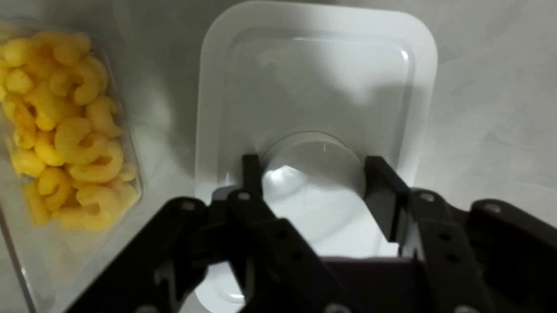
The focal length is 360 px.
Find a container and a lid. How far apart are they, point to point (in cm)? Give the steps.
Container: pixel (57, 254), depth ≈ 32.6 cm
Lid: pixel (318, 71), depth ≈ 16.4 cm
Difference across the image ≈ 24.5 cm
Depth difference = 32.6 − 16.4 = 16.2 cm
Total distance = √(difference across the image² + depth difference²) = √(24.5² + 16.2²) = 29.4 cm
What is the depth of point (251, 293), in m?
0.105
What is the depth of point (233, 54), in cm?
15.9
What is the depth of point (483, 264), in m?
0.117
